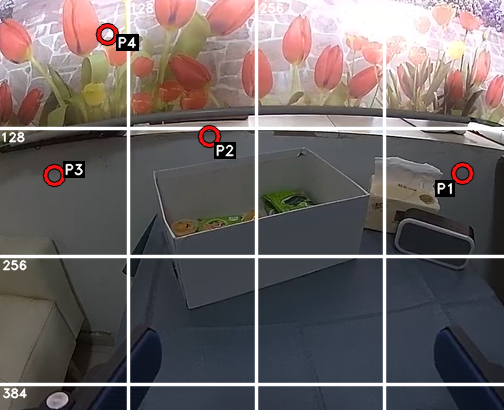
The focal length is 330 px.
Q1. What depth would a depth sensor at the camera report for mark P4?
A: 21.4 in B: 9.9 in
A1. A: 21.4 in

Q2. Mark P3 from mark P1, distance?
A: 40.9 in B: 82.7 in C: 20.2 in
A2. A: 40.9 in

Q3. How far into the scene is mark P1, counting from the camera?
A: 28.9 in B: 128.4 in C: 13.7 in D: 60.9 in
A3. A: 28.9 in

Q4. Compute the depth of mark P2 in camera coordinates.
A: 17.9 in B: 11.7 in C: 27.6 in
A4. C: 27.6 in

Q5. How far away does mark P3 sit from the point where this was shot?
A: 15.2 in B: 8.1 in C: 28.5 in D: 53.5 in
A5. C: 28.5 in

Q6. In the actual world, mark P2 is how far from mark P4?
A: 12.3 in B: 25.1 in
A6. A: 12.3 in

